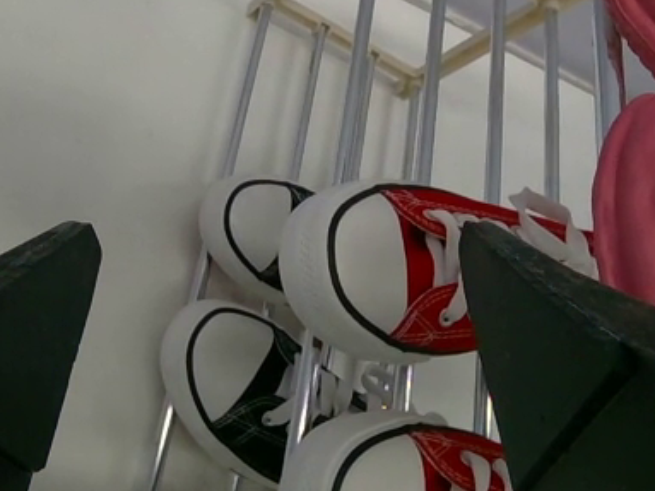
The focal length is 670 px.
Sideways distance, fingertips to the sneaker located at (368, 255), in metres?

right 0.035 metres

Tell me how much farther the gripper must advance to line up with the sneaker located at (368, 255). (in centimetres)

7.2 centimetres

